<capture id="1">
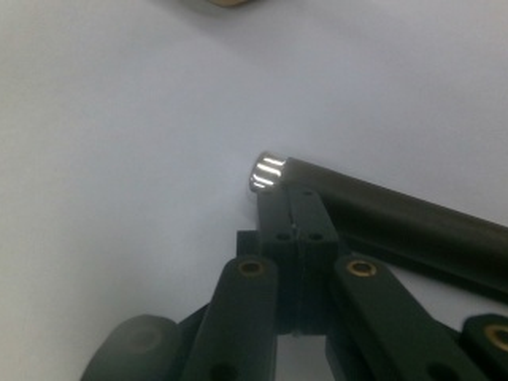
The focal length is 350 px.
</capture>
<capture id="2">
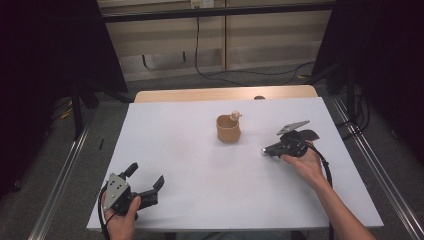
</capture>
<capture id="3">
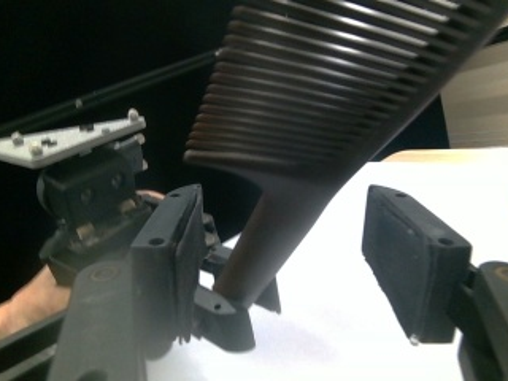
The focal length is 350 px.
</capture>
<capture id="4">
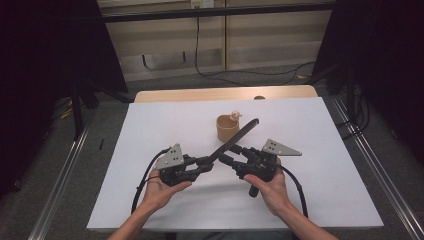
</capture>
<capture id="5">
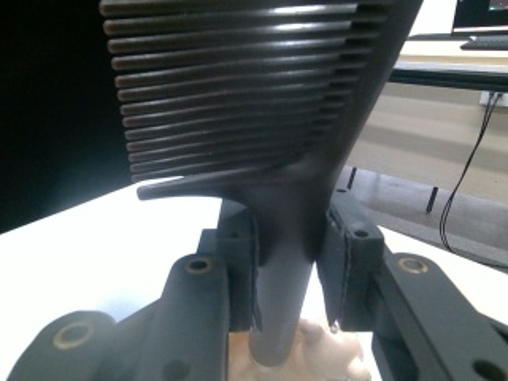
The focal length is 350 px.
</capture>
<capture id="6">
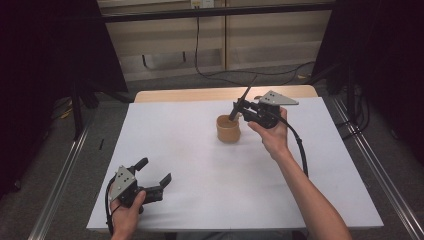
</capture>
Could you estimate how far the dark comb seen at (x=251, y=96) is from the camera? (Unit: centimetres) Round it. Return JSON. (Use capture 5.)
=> {"estimate_cm": 7}
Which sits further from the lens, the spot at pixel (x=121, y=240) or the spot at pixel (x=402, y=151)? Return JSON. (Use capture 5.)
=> {"estimate": "spot at pixel (x=402, y=151)"}
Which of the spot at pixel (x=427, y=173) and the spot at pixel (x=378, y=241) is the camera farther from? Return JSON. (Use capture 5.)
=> {"estimate": "spot at pixel (x=427, y=173)"}
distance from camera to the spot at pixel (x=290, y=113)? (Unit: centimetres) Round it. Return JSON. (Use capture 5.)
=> {"estimate_cm": 7}
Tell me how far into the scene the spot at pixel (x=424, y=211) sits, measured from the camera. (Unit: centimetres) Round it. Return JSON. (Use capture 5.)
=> {"estimate_cm": 163}
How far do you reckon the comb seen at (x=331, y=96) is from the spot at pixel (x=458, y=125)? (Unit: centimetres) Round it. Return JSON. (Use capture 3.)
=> {"estimate_cm": 178}
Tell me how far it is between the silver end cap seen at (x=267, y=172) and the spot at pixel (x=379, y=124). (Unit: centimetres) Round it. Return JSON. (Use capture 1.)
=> {"estimate_cm": 6}
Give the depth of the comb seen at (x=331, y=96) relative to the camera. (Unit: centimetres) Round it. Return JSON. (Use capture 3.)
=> {"estimate_cm": 9}
